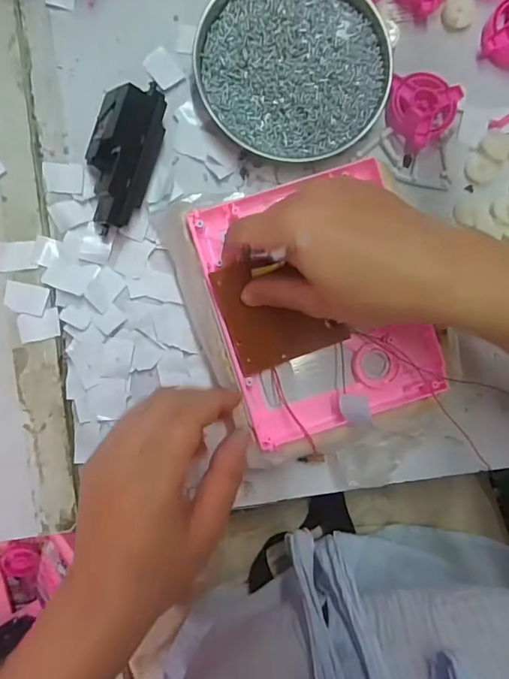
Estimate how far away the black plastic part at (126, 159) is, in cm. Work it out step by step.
Edge pixels: (152, 83), (103, 236)
Real size ≈ 11.0 cm
Apparent size = √((152 - 103)² + (236 - 83)²) = 161 px
Focal length ≈ 480 px
Depth = focal length · real size / apparent size = 480 · 11.0 / 161 = 32.8 cm
